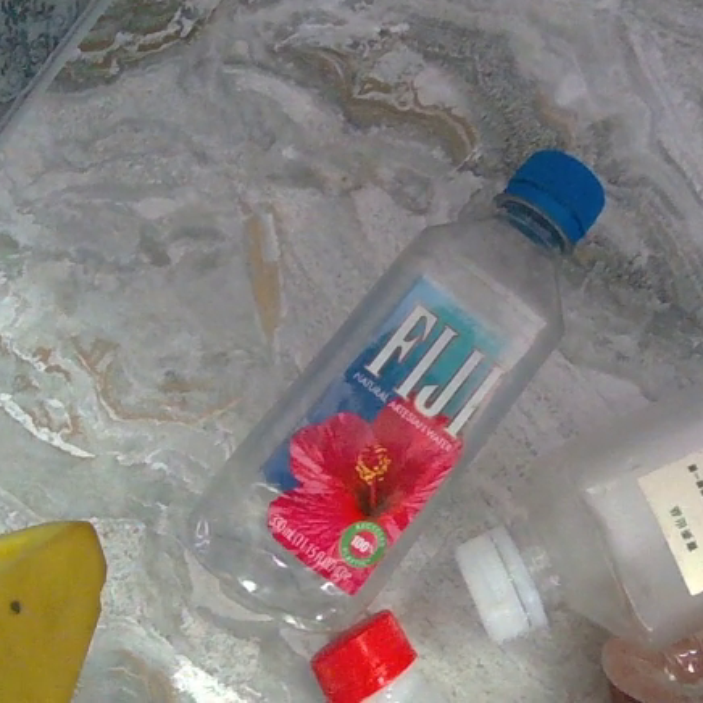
1. For the blue cap near (552, 183) to have a larger x coordinate than the blue-labelled bottle near (305, 524), which way must the x-axis increase across the image: left or right?
right
2. If the gripper moved left, as seen from its wrist camera, would that carry it toward the blue cap near (552, 183)?
no
